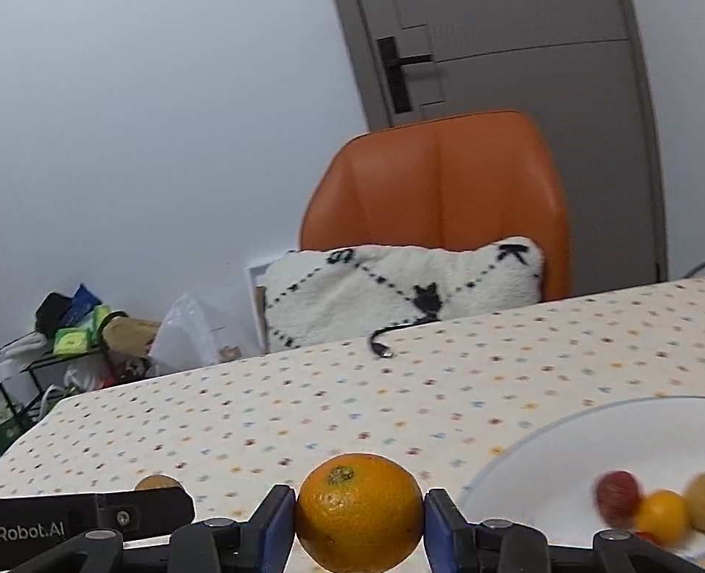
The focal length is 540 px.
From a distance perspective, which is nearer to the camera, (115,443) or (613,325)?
(613,325)

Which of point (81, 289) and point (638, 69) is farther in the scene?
point (81, 289)

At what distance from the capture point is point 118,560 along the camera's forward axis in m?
0.075

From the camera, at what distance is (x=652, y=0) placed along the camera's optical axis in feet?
3.824

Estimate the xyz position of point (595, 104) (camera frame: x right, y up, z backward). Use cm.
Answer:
(69.2, 54.9, -142.3)

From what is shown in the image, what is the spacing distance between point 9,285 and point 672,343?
216.1 cm

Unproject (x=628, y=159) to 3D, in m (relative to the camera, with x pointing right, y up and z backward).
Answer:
(0.811, 0.403, -1.460)

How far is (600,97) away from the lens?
1413 millimetres

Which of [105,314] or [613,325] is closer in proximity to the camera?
[613,325]

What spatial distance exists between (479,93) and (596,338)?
1.247 meters

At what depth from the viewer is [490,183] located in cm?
80.7

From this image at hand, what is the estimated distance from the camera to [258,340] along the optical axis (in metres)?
1.704

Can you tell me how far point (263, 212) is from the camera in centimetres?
165.4

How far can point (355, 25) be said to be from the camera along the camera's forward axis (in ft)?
4.695

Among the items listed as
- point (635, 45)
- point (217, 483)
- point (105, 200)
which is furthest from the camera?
point (105, 200)

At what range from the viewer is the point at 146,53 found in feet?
4.983

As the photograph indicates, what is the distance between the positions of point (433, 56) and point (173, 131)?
2.632ft

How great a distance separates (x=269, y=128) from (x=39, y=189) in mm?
864

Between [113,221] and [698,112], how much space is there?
1759 mm

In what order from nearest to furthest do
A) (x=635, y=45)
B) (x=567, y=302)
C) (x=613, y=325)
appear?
(x=613, y=325) → (x=567, y=302) → (x=635, y=45)

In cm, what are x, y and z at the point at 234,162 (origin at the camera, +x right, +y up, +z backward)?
(-35.4, 38.2, -161.2)

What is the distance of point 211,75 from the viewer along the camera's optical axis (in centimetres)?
153.0

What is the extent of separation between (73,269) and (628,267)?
6.125 ft
